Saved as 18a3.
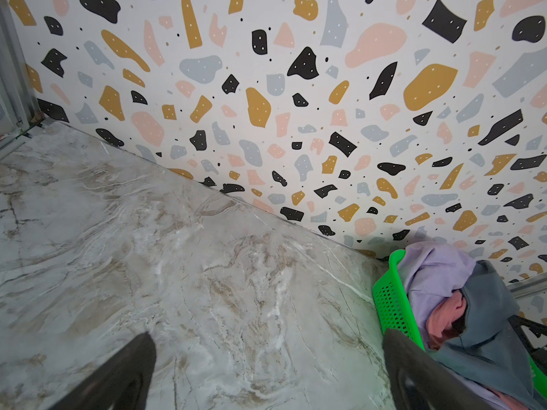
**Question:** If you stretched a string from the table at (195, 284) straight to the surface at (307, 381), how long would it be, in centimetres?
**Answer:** 22.2

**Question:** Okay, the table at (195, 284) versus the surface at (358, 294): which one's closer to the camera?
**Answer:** table at (195, 284)

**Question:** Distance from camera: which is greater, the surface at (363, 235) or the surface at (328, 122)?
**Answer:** surface at (363, 235)

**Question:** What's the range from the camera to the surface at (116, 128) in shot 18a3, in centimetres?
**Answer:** 43.1

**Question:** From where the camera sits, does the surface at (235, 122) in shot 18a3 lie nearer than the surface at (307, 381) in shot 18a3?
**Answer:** no

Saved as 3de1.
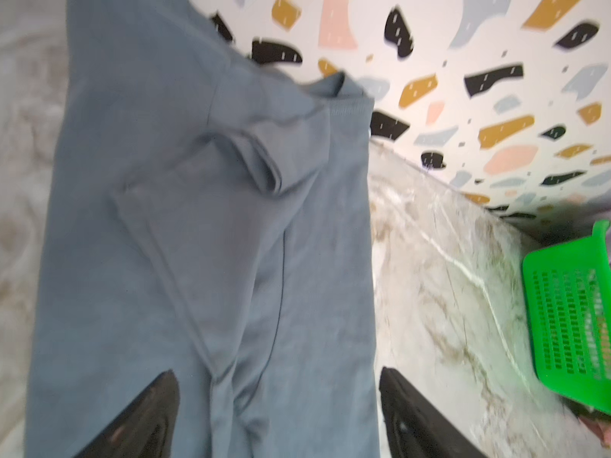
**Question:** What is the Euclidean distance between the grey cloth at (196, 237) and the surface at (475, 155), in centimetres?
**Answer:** 36.7

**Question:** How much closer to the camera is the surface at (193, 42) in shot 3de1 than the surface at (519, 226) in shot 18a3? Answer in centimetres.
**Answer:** 30.9

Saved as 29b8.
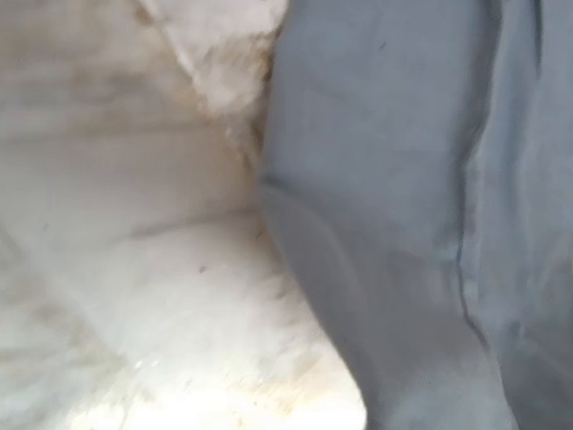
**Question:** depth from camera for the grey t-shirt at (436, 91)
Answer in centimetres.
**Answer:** 20.8

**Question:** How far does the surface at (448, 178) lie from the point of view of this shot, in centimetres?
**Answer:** 21.4

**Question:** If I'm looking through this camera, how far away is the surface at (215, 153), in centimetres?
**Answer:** 18.2

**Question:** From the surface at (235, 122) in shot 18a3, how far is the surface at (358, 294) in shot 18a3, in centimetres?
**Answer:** 40.9

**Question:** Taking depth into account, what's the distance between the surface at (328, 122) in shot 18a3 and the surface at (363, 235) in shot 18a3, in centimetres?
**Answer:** 30.2

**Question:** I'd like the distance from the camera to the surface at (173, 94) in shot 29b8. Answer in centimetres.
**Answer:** 17.6

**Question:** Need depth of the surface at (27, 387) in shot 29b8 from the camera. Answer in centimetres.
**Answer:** 16.8

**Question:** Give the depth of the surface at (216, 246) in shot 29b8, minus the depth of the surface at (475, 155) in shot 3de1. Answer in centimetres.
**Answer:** -18.1

